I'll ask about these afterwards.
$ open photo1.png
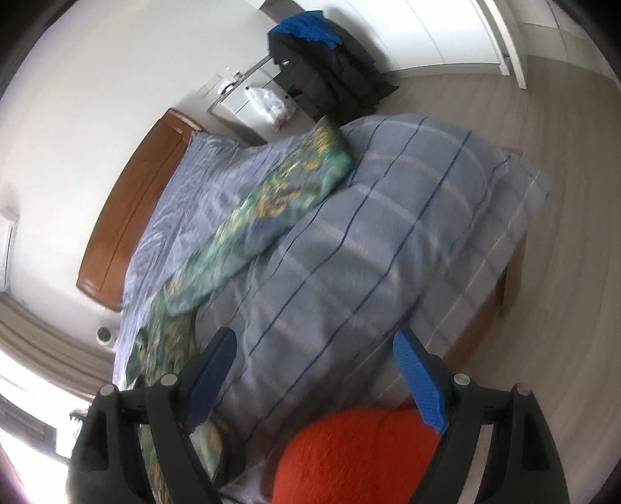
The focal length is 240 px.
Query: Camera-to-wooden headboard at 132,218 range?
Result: Around 147.3 cm.
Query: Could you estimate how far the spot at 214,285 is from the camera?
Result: Around 36.9 cm.
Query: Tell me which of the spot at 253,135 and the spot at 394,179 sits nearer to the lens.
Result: The spot at 394,179.
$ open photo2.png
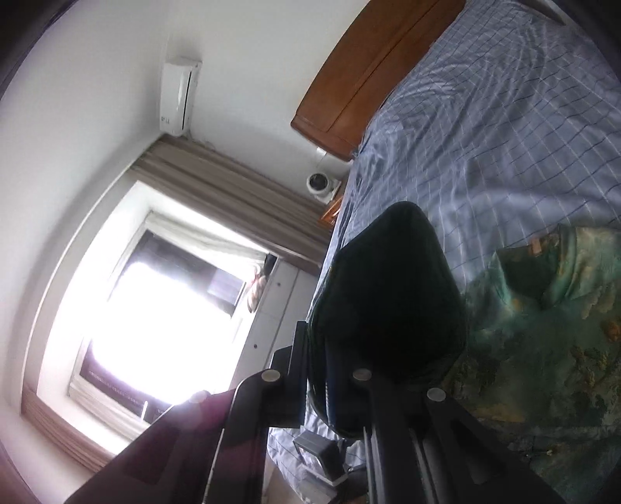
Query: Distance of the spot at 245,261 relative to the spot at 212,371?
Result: Around 130.0 cm.
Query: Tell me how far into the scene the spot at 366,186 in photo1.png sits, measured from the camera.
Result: Around 22.1 cm.
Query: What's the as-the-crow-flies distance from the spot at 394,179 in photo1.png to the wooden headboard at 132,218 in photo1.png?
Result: Around 200.5 cm.
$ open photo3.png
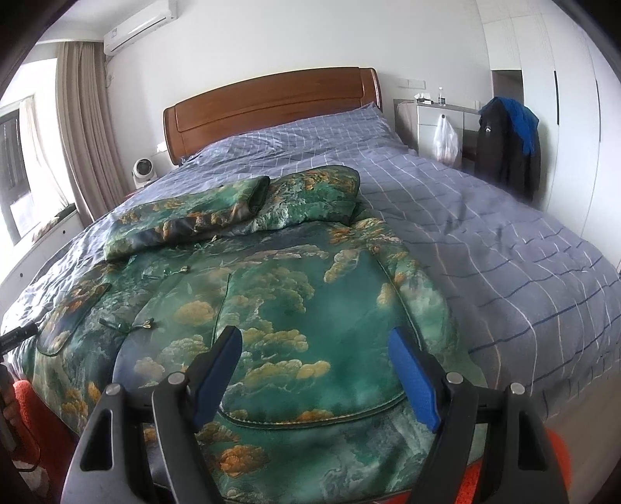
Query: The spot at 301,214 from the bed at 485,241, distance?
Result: Around 26.0 cm.
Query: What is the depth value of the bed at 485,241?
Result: Around 26.9 cm.
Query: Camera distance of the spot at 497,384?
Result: Around 11.6 cm.
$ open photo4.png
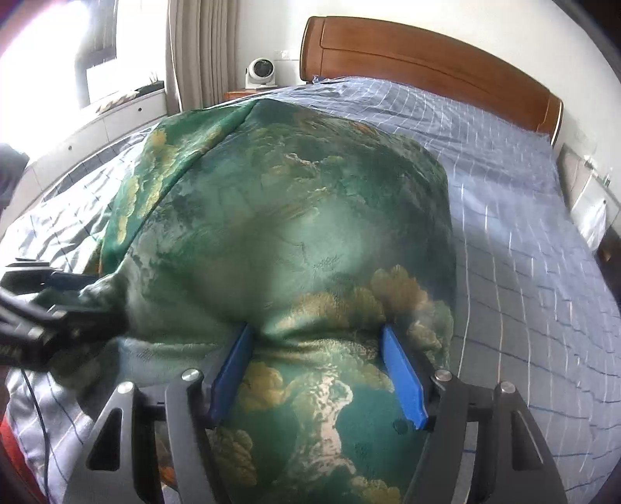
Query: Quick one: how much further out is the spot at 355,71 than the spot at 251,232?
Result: Around 102.5 cm.
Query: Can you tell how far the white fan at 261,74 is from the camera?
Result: Around 135.4 cm.
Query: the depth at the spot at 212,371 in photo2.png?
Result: Around 229.6 cm.
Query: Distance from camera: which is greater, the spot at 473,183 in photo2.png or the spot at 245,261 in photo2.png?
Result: The spot at 245,261 in photo2.png.
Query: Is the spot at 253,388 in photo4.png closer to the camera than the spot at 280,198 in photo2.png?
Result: Yes.
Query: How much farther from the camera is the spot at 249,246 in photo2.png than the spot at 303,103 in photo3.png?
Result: 98.6 cm.
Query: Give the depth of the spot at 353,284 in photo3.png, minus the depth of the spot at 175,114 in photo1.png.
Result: -116.6 cm.
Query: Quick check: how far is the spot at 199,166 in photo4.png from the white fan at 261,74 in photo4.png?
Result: Around 189.6 cm.
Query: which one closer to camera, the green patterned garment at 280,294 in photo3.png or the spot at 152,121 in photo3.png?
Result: The green patterned garment at 280,294 in photo3.png.
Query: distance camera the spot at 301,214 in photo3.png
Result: Around 30.8 cm.
